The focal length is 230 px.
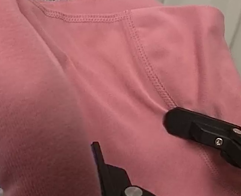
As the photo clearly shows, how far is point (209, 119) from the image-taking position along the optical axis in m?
0.119

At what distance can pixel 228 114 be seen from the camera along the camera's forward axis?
132 mm

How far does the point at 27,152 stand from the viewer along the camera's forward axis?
0.058 meters

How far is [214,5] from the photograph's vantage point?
93.5cm

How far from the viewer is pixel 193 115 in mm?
121

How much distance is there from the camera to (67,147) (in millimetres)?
64

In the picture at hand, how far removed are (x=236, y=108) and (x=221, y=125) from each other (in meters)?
0.027

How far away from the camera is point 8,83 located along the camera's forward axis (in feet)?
0.186

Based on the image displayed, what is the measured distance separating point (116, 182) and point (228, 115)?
0.283ft

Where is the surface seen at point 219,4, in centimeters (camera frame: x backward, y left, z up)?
(-92.3, -47.0, 40.9)

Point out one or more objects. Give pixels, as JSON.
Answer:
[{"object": "pink garment", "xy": [70, 80]}]

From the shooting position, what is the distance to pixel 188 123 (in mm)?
123

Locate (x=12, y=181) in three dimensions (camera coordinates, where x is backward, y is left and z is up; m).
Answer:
(-0.058, 0.030, -0.025)

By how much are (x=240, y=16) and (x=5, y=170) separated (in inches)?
43.04
